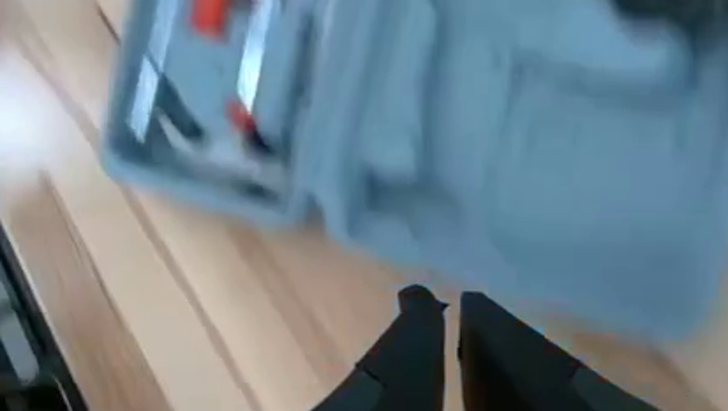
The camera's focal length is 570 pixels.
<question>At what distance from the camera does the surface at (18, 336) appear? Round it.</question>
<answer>approximately 32 centimetres</answer>
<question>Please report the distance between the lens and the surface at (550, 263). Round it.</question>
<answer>approximately 17 centimetres</answer>
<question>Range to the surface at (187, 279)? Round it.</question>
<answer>approximately 26 centimetres</answer>
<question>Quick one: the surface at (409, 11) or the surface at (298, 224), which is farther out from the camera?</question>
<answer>the surface at (298, 224)</answer>
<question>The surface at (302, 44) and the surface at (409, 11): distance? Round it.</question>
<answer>approximately 5 centimetres</answer>
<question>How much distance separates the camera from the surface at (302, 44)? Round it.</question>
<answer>approximately 22 centimetres</answer>
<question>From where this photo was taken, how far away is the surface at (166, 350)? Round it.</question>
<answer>approximately 27 centimetres</answer>
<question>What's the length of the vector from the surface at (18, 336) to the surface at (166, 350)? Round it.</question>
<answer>approximately 11 centimetres</answer>
